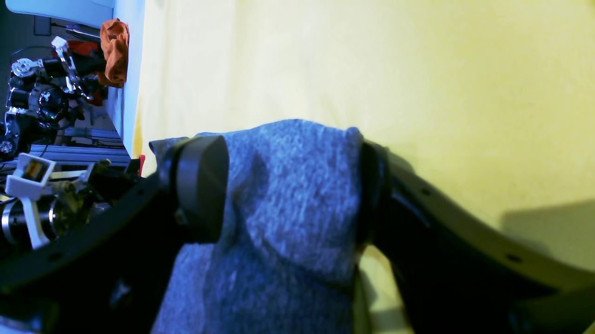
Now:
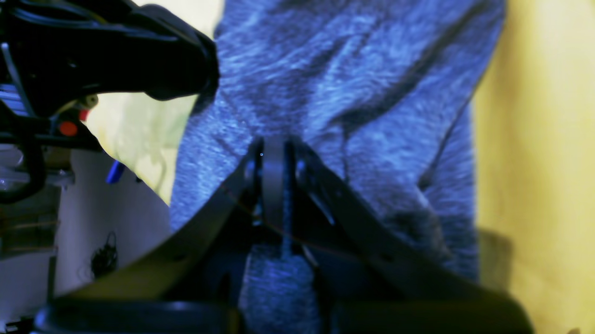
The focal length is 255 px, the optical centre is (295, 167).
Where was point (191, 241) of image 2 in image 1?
on the gripper
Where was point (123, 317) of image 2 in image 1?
on the gripper
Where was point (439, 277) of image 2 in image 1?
on the gripper
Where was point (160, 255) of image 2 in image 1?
on the gripper
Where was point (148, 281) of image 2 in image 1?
on the gripper
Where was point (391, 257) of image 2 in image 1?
on the gripper
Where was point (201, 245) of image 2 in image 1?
on the gripper
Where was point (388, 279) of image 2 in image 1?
on the gripper
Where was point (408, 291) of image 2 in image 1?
on the gripper
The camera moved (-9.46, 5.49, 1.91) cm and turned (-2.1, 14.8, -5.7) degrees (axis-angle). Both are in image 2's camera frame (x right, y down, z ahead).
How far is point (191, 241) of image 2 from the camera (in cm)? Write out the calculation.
Match in image 1: it moves with the camera, so can't triangulate
Estimated depth ≈ 6.2 cm
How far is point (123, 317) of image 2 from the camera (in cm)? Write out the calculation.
Match in image 1: it moves with the camera, so can't triangulate
Estimated depth ≈ 3.7 cm
